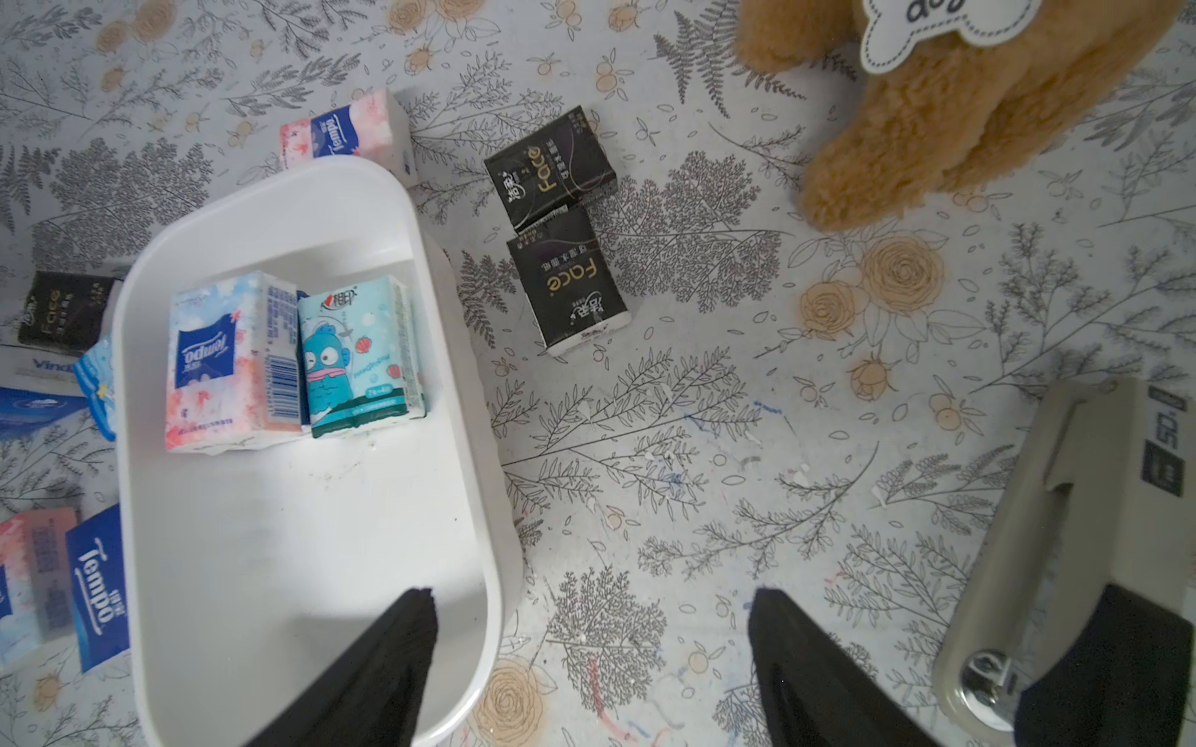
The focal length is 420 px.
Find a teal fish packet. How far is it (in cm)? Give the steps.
Position in the image: (355, 322)
Endpoints: (349, 285), (370, 428)
Size in the image = sqrt((370 - 349)^2 + (428 - 285)^2) = 145 px
Physical size: about 7.2 cm
Depth = focal length * physical size / size in the image = 420 * 7.2 / 145 = 20.9 cm
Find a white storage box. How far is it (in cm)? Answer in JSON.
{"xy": [276, 543], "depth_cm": 23.8}
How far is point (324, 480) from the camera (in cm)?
24.2
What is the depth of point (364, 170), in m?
0.197
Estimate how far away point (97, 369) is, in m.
0.248
